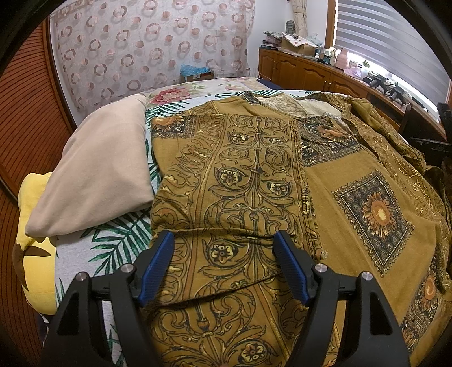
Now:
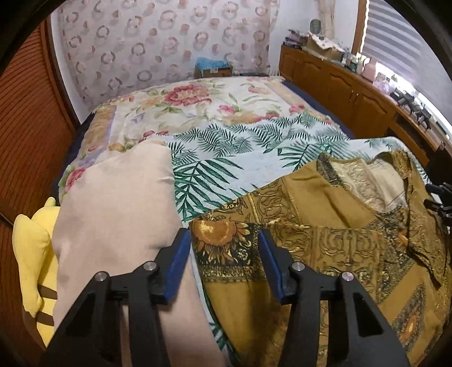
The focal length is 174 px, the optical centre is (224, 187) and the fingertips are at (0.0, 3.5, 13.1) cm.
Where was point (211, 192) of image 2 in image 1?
[167, 113]
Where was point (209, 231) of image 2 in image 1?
[160, 120]
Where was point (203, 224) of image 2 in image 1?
[157, 118]
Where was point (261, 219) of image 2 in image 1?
[192, 114]
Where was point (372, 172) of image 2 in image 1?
[296, 100]
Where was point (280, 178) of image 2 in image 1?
[209, 101]
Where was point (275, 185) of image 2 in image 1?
[205, 104]
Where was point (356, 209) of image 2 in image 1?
[273, 114]
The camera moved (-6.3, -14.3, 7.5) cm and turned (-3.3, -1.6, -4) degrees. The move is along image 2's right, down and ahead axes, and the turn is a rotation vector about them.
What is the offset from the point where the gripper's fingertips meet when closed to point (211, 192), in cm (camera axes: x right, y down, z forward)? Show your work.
Same point in image 1: (167, 113)
Lens distortion: too large to triangulate
Depth ≈ 17.2 cm
Right of the camera = (x - centre x) · depth / focal length = (211 - 224) · 17.2 / 174 = -1.3 cm
Down from the camera = (y - centre y) · depth / focal length = (192 - 187) · 17.2 / 174 = 0.5 cm
Offset = (right, down, depth) - fingertips = (-1.3, 0.5, 17.2) - (0.0, 3.5, 13.1) = (-1.3, -3.0, 4.1) cm
If I closed now, would that point be between the fingertips? no
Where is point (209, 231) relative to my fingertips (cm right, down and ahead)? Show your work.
Same point in image 1: (160, 120)
Lens distortion: too large to triangulate
Depth ≈ 13.4 cm
Right of the camera = (x - centre x) · depth / focal length = (209 - 224) · 13.4 / 174 = -1.2 cm
Down from the camera = (y - centre y) · depth / focal length = (231 - 187) · 13.4 / 174 = 3.4 cm
Offset = (right, down, depth) - fingertips = (-1.2, 3.4, 13.4) - (0.0, 3.5, 13.1) = (-1.2, -0.1, 0.3) cm
If I closed now, would that point be between the fingertips? yes
